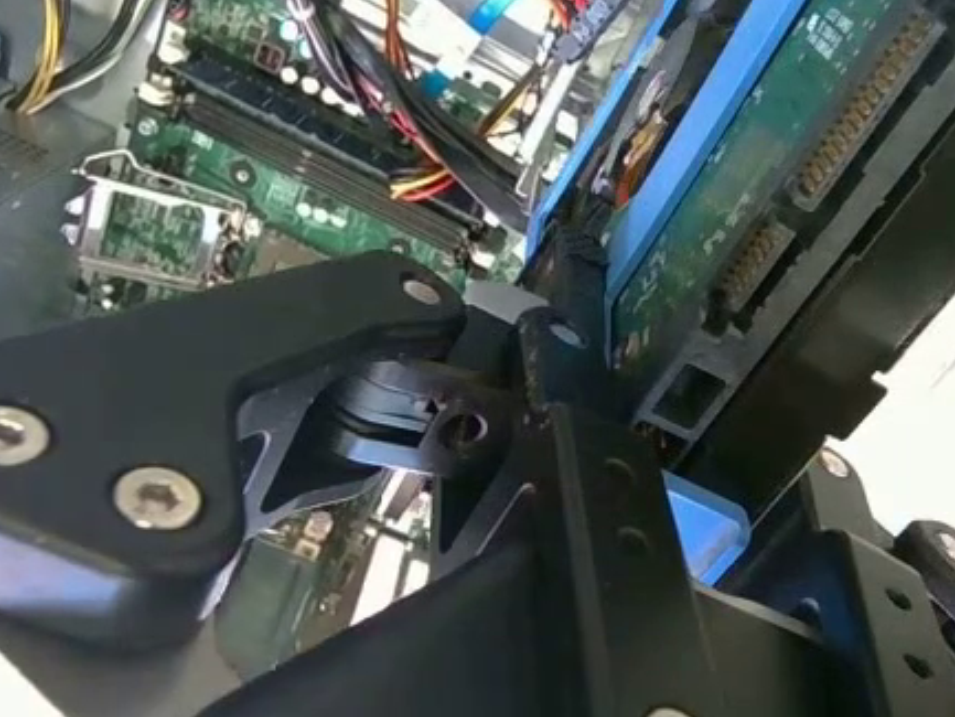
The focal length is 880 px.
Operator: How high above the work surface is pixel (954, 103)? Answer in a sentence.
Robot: Pixel (954, 103) is 29.5 centimetres above the work surface.
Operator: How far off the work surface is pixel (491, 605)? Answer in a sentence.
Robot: Pixel (491, 605) is 33.2 centimetres above the work surface.
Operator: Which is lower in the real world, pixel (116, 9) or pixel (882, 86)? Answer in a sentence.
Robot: The one that's lower is pixel (116, 9).
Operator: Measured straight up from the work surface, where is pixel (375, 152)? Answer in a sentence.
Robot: Relative to the work surface, the height of pixel (375, 152) is 2.6 centimetres.
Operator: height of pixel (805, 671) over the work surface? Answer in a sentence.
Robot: Pixel (805, 671) is 32.8 centimetres above the work surface.
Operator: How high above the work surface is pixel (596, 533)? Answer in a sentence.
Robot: Measured up from the work surface, pixel (596, 533) is at 32.6 centimetres.
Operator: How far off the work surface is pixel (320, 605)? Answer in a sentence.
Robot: Pixel (320, 605) is 6.8 centimetres above the work surface.
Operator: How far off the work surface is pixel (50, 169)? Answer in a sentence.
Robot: Pixel (50, 169) is 5.1 centimetres above the work surface.
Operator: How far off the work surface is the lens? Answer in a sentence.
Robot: The lens's height over the work surface is 38.6 centimetres.
